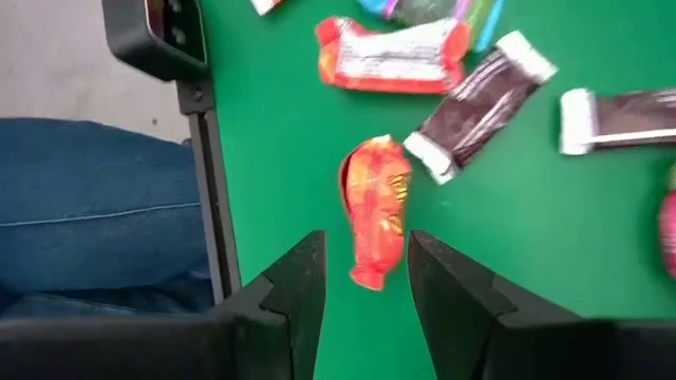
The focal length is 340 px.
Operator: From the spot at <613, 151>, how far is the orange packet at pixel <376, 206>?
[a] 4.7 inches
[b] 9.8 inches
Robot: a
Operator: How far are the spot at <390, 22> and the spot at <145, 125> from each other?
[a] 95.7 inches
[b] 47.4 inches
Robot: b
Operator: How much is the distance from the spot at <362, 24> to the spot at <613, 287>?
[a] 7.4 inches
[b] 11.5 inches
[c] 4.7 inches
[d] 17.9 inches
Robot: a
